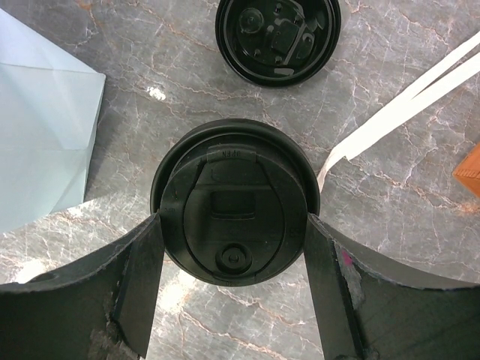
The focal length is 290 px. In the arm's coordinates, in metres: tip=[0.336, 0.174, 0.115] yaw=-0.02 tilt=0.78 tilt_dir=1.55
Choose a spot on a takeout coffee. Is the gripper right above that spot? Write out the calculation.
Takeout coffee: pixel (234, 214)
Where the gripper would land: (234, 221)
Offset right in the picture ~ 0.000 m
Offset up in the picture ~ 0.005 m
Picture right, in the arm's axes = (cos(yaw), sin(yaw)) = (cos(-0.02), sin(-0.02)) = (1.000, -0.020)
Picture up, in the arm's axes = (-sin(yaw), cos(yaw)) = (0.020, 1.000)
Move = offset right * picture right + offset up * picture up = 0.000 * (1.000, -0.020) + 0.005 * (0.020, 1.000) = (0.000, 0.005) m
Target = tip + move = (0.336, 0.174) + (0.000, 0.005) = (0.336, 0.179) m
Distance to move = sqrt(0.000**2 + 0.005**2) = 0.005 m
Lined up (within 0.02 m)? 0.005 < 0.02, so yes
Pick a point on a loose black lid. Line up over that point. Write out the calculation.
Loose black lid: pixel (277, 34)
Where the gripper would land: (234, 221)
Offset right in the picture ~ 0.033 m
Offset up in the picture ~ 0.127 m
Picture right, in the arm's axes = (cos(yaw), sin(yaw)) = (cos(-0.02), sin(-0.02)) = (1.000, -0.020)
Picture up, in the arm's axes = (-sin(yaw), cos(yaw)) = (0.020, 1.000)
Move = offset right * picture right + offset up * picture up = 0.033 * (1.000, -0.020) + 0.127 * (0.020, 1.000) = (0.036, 0.126) m
Target = tip + move = (0.336, 0.174) + (0.036, 0.126) = (0.372, 0.300) m
Distance to move = sqrt(0.036**2 + 0.126**2) = 0.131 m
Already lined up (within 0.02 m)? 0.131 >= 0.02, so no
